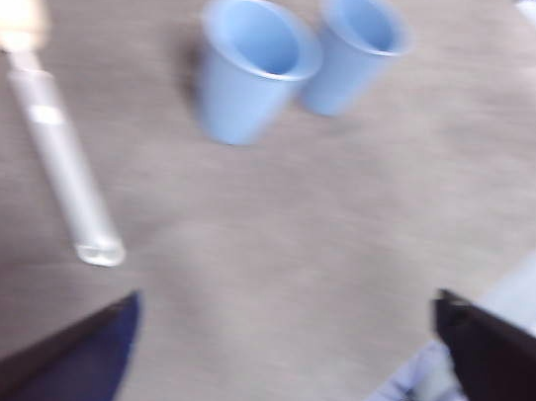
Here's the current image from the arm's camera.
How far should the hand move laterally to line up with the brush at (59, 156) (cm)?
17.5 centimetres left
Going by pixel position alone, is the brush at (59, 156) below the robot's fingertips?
no
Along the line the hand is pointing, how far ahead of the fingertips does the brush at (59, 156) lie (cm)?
22.3 centimetres
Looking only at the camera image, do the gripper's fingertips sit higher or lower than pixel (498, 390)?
higher
